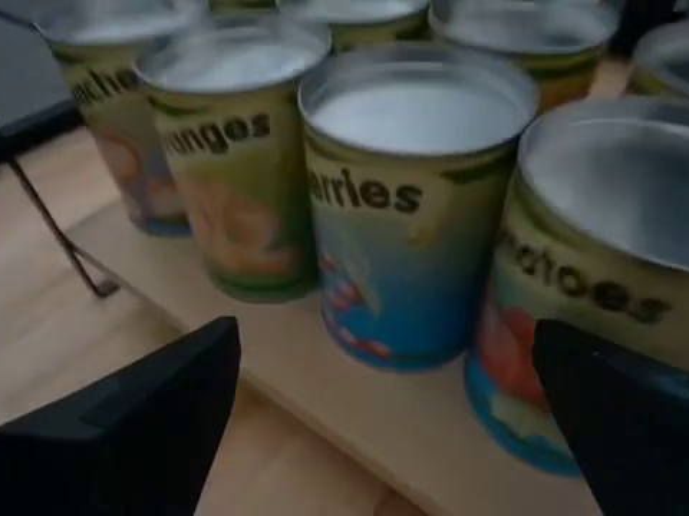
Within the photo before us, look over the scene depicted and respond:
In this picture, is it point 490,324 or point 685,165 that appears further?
point 490,324

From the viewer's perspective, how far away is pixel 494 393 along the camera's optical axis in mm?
153

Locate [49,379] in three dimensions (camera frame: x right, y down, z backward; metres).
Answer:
(-0.151, 0.062, -0.238)

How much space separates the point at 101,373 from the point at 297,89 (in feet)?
0.605

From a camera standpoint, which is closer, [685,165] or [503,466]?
[685,165]

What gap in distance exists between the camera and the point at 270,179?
160 millimetres

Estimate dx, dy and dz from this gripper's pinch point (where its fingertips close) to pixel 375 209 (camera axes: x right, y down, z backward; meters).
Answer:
(-0.003, -0.034, -0.024)

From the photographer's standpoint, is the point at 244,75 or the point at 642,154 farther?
the point at 244,75

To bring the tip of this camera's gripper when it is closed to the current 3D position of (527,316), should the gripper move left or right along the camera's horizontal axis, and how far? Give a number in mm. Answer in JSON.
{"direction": "right", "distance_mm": 37}

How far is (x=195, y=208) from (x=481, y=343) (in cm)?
11.6

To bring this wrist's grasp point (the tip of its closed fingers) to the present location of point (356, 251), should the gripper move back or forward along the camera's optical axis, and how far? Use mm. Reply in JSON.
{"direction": "forward", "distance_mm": 40}

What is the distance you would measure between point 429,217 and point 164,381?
0.087 metres

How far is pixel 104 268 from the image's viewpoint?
0.231 m

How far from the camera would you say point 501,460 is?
0.517 ft

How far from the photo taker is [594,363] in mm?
84

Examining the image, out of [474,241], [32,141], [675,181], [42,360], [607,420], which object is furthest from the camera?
[32,141]

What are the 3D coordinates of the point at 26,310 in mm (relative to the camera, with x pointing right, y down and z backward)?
(-184, 30, -270)

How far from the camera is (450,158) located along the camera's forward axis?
0.389 ft

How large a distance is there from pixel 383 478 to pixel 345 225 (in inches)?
3.52

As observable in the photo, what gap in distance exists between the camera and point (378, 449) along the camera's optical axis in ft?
0.529

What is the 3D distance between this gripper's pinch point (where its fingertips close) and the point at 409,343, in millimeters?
64

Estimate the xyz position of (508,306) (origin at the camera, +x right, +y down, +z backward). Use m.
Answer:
(0.047, 0.014, -0.131)

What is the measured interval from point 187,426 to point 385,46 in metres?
0.136

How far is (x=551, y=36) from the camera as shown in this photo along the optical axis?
174 mm

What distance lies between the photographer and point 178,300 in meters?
0.211

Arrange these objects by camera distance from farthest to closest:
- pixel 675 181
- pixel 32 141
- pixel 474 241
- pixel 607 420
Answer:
pixel 32 141 → pixel 474 241 → pixel 675 181 → pixel 607 420

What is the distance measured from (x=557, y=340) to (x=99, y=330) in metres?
0.244
